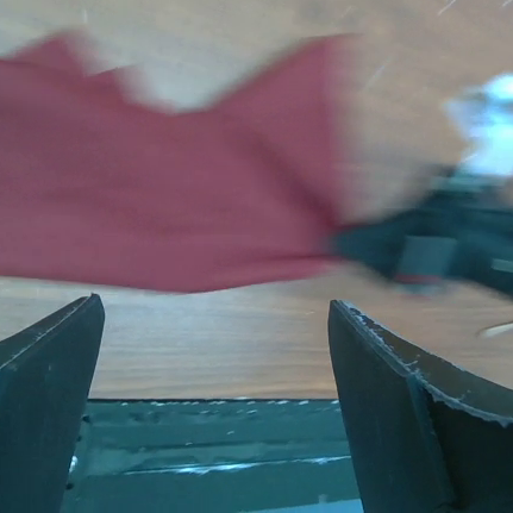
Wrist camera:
- the fabric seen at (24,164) distance along gripper axis: 18.2 centimeters
- the fabric side relative to gripper (left/right): left
